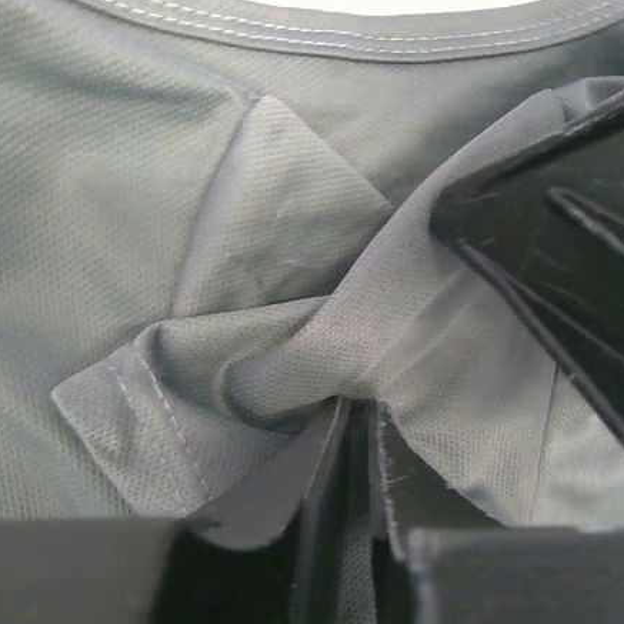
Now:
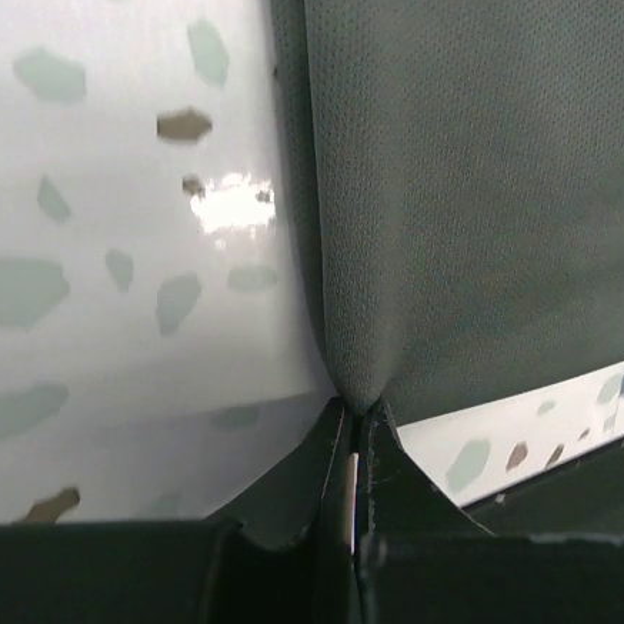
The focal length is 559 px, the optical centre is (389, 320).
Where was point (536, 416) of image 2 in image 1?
out of view
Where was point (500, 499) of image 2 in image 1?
out of view
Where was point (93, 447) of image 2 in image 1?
out of view
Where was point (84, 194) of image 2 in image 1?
out of view
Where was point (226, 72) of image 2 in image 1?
out of view
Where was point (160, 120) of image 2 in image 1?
out of view
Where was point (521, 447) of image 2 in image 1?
out of view
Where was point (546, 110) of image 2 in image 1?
out of view
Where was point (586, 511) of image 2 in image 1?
out of view
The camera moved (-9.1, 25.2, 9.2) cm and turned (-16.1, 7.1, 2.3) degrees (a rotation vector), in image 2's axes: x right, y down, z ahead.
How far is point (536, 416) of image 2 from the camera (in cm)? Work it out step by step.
Same point in image 1: out of view, so can't triangulate
Depth by eye ≈ 19.5 cm
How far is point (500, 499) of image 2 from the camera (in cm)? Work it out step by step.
Same point in image 1: out of view, so can't triangulate
Depth by eye ≈ 20.0 cm
